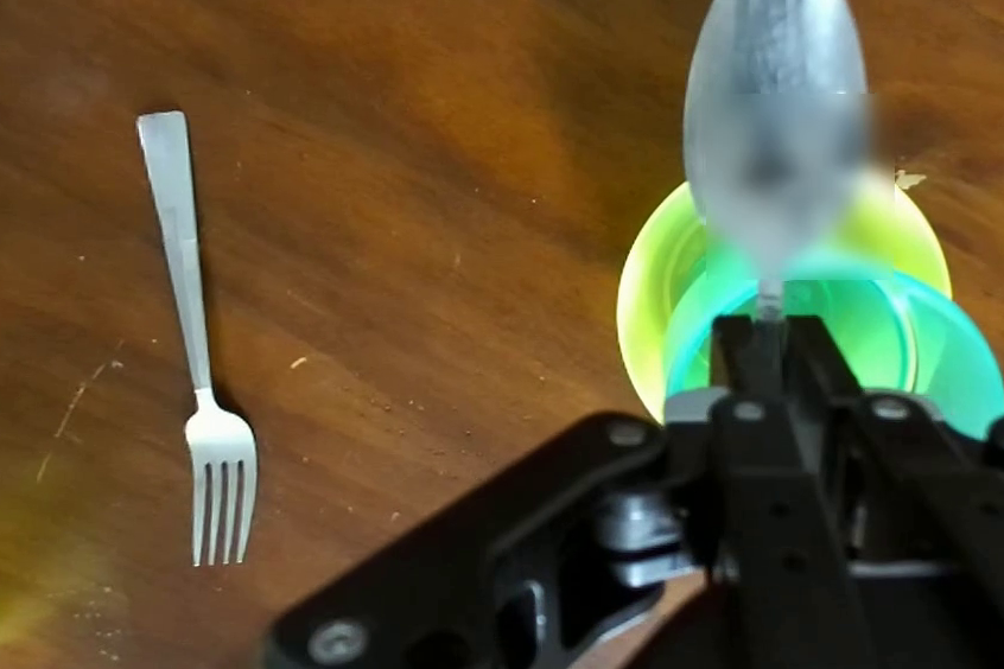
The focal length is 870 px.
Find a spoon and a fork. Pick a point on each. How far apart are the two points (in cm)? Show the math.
Spoon: pixel (775, 71), depth ≈ 16.5 cm
Fork: pixel (184, 261), depth ≈ 35.5 cm
Difference in the image plane ≈ 20.8 cm
Depth difference = 35.5 − 16.5 = 19.0 cm
Total distance = √(difference in the image plane² + depth difference²) = √(20.8² + 19.0²) = 28.2 cm
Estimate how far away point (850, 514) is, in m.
0.128
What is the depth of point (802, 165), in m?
0.166
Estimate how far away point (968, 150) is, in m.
0.348
